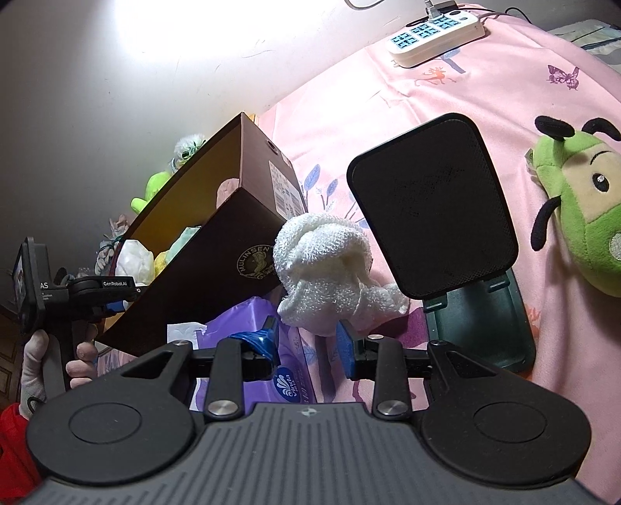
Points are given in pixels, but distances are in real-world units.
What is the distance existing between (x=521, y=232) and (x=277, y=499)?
0.224 metres

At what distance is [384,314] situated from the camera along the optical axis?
19.9cm

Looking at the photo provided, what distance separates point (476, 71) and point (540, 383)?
1.216 ft

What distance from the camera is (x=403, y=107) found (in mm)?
329

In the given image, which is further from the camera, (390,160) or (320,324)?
(320,324)

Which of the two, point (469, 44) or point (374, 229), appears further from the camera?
point (469, 44)

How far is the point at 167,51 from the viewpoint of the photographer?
471 mm

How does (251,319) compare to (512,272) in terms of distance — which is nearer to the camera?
(512,272)

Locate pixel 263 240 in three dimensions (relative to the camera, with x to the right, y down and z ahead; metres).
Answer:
(-0.041, -0.011, 0.255)

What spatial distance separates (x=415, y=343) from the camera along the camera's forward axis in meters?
0.191

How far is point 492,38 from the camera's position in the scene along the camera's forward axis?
292mm

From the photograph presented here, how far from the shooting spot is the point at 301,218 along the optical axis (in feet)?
0.673

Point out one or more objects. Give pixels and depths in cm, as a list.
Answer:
- towel (330,268): 19.1 cm

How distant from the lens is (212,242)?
9.39 inches

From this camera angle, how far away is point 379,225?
0.145 metres

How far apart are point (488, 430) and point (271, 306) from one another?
0.204 meters

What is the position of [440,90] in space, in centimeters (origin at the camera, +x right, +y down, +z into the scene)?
(16.1, -20.0, 29.1)

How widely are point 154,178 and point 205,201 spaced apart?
35.2 centimetres
